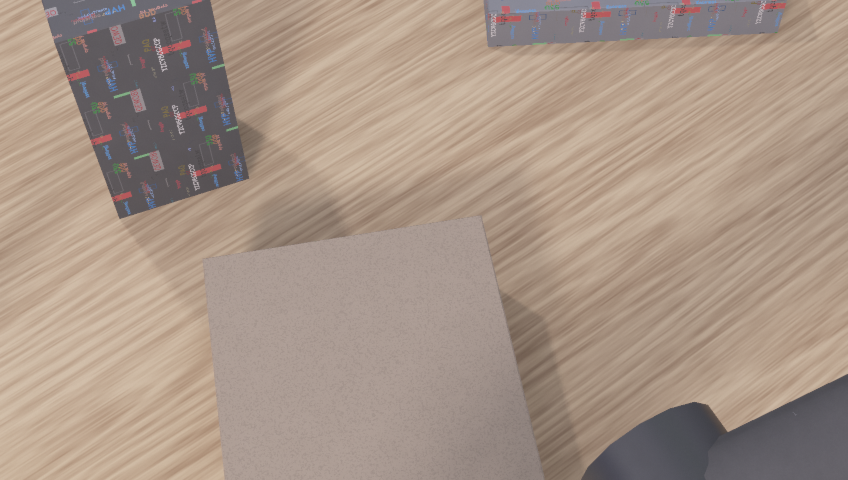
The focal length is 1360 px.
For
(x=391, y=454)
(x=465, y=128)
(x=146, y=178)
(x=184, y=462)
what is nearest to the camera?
(x=391, y=454)

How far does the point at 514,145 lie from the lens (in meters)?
0.878

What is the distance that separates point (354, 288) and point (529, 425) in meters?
0.124

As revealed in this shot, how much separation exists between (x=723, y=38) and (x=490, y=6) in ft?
0.534

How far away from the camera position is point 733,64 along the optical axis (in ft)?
2.991

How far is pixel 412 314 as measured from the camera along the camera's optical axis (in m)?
0.733

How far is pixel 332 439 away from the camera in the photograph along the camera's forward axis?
693mm

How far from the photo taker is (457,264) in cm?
75.0

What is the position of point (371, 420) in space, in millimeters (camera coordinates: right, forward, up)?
(-27, 699, -93)

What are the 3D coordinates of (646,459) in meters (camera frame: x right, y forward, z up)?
(0.074, 0.450, -0.073)

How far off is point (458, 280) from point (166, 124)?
19.9cm

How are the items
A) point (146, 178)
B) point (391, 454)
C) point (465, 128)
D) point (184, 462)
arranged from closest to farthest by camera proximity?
point (391, 454) < point (184, 462) < point (146, 178) < point (465, 128)

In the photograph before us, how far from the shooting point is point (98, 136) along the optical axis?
784 millimetres

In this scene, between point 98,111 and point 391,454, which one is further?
point 98,111

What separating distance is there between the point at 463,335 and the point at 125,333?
0.215 m

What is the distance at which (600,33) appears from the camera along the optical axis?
917mm

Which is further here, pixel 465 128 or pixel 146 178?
pixel 465 128

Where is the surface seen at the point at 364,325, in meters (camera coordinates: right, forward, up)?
(-0.032, 0.730, -0.046)

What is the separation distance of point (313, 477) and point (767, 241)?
0.328 metres

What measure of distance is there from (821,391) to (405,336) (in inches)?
12.57

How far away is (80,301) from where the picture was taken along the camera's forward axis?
820 mm

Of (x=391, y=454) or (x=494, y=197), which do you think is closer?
(x=391, y=454)

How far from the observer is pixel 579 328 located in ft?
2.633
